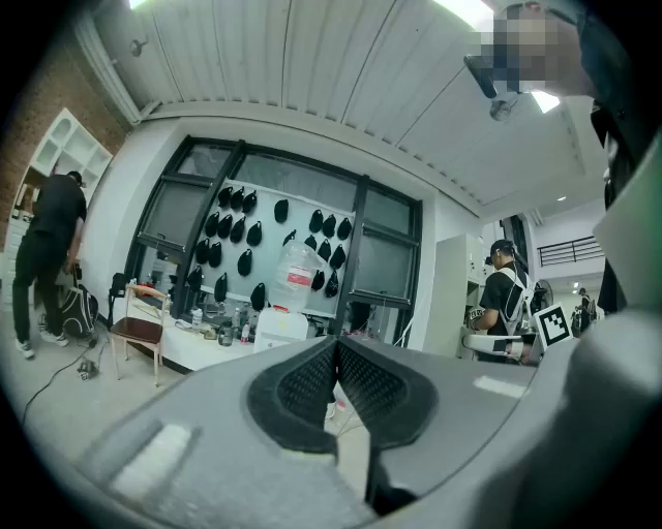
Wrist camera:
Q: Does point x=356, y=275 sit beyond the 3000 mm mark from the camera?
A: no
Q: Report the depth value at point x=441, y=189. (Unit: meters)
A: ~1.784 m
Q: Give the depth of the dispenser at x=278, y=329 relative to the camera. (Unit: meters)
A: ~0.855 m
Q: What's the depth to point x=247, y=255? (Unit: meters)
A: ~1.462 m
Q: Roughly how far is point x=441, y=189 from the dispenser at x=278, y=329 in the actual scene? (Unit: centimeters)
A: ~242.1 cm
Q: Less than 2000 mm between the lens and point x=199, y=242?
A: yes
